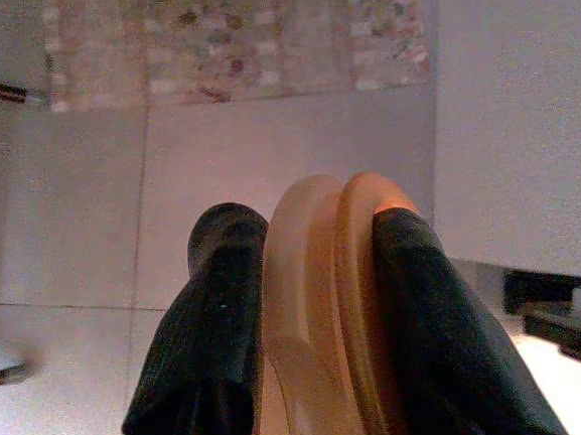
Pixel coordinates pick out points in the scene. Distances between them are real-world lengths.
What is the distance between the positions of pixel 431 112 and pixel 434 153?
7.1 centimetres

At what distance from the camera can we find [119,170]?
624 millimetres

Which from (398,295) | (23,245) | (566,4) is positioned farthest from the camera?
(23,245)

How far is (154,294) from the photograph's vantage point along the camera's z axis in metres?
0.62

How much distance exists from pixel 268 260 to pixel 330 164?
0.60 meters

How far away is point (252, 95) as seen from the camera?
0.65 metres

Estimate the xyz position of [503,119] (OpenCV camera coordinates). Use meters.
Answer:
(0.270, -0.124, 0.510)

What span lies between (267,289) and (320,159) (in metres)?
0.60

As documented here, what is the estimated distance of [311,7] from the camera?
66.5cm

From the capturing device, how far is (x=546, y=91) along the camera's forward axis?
0.44 meters

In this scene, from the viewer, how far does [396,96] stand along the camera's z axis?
2.241 feet

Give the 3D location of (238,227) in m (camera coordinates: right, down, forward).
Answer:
(-0.010, 0.002, 0.082)

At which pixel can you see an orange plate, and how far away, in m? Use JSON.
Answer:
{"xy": [325, 298], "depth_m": 0.073}

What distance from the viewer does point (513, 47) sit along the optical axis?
496 millimetres

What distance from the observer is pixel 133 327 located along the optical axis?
2.026 ft

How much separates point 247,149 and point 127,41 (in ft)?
0.82

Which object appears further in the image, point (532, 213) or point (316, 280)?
point (532, 213)

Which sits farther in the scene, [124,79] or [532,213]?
[124,79]
